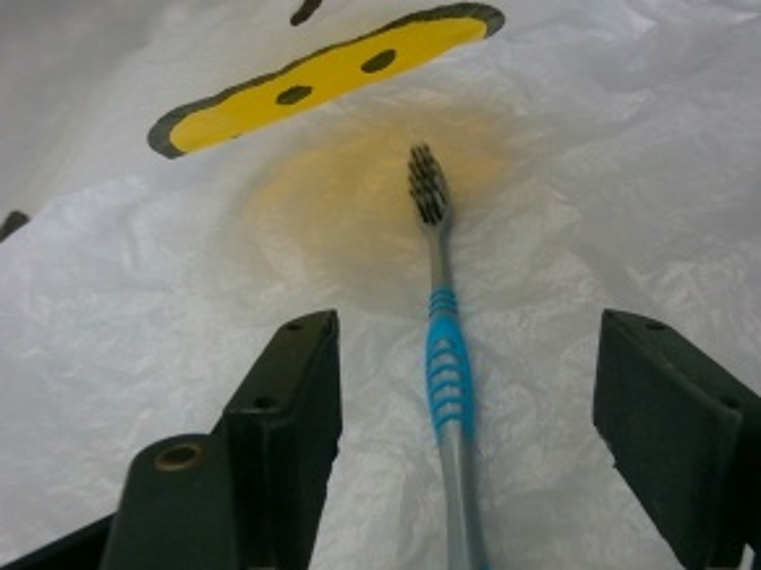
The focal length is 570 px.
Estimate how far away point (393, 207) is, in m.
0.205
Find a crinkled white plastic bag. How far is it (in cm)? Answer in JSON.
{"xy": [707, 155], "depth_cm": 19.2}
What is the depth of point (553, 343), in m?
0.170
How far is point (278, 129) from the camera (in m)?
0.236
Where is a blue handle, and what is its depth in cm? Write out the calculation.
Pixel: (448, 359)
Endpoints: (427, 366), (469, 362)
Apparent size = sqrt((469 - 427)^2 + (366 - 362)^2) = 42 px
Actual size: about 1.2 cm
Depth = focal length * actual size / apparent size = 570 * 1.2 / 42 = 16.3 cm
